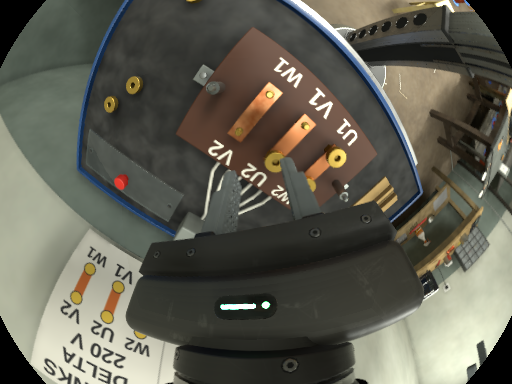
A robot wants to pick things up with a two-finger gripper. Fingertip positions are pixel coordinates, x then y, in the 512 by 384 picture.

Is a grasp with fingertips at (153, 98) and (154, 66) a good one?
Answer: No

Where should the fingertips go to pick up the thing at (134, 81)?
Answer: [[137, 99], [138, 69]]

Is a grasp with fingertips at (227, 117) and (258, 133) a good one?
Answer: Yes

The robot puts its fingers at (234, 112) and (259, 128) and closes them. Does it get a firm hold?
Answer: Yes

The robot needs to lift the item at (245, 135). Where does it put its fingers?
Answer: [[239, 101], [267, 122]]

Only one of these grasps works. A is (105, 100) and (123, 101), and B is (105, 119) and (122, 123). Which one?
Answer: A

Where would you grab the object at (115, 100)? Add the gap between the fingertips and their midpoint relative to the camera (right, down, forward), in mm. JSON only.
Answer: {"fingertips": [[112, 89], [115, 117]], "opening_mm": 49, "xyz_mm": [-227, -142, 180]}

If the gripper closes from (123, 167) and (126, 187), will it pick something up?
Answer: Yes

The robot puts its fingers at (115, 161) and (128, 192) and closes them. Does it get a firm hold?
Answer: Yes

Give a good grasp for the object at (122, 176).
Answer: [[118, 168], [132, 187]]

